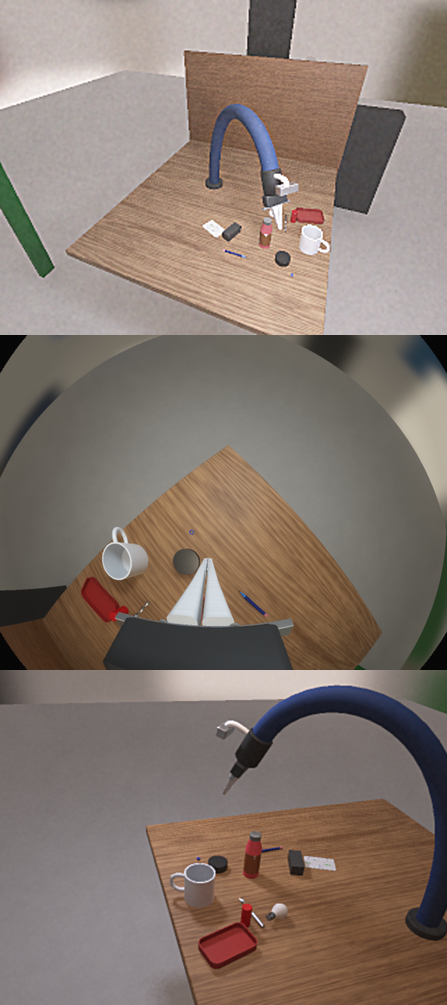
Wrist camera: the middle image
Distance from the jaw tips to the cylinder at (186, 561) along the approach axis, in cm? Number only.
15
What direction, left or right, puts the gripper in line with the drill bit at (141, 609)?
left
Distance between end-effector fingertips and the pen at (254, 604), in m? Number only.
0.24
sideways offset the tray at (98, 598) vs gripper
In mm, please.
left by 307
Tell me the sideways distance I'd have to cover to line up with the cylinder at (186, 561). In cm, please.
left by 6
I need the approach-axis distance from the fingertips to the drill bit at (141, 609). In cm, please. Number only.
11
